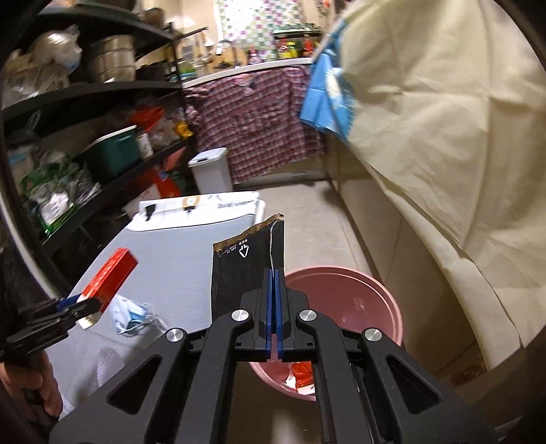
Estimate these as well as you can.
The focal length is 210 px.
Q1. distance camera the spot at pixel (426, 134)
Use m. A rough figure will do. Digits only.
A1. 0.19

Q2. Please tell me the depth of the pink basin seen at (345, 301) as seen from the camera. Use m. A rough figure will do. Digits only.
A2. 0.40

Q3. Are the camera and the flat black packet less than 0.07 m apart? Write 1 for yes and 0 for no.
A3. 0

